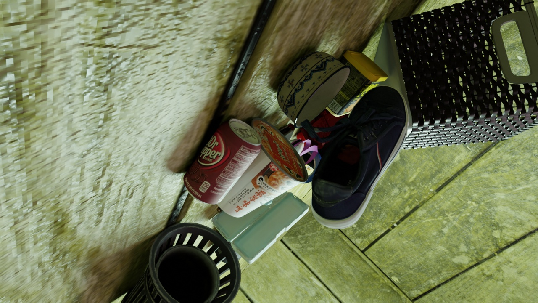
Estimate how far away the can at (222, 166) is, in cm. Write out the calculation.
Edge pixels: (250, 125), (193, 197)
Real span ≈ 12.3 cm
Span in pixels = √((250 - 193)² + (197 - 125)²) = 92 px
Focal length ≈ 390 px
Depth = focal length · real span / span in pixels = 390 · 12.3 / 92 = 52.1 cm
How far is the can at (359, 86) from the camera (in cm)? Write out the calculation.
Edge pixels: (371, 59), (326, 109)
Real span ≈ 12.9 cm
Span in pixels = √((371 - 326)² + (109 - 59)²) = 67 px
Depth = focal length · real span / span in pixels = 390 · 12.9 / 67 = 75.1 cm
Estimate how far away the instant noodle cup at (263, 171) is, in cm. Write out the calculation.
Edge pixels: (270, 124), (232, 216)
Real span ≈ 15.6 cm
Span in pixels = √((270 - 232)² + (216 - 124)²) = 100 px
Depth = focal length · real span / span in pixels = 390 · 15.6 / 100 = 60.8 cm
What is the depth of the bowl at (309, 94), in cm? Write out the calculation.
Edge pixels: (333, 56), (285, 114)
Real span ≈ 11.1 cm
Span in pixels = √((333 - 285)² + (114 - 56)²) = 75 px
Depth = focal length · real span / span in pixels = 390 · 11.1 / 75 = 57.7 cm
